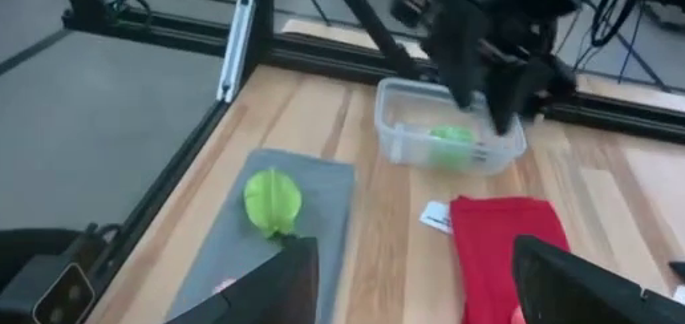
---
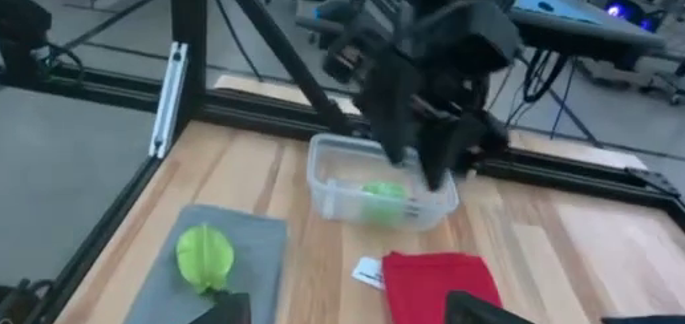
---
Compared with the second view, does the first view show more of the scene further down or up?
down
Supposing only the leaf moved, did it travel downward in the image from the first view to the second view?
yes
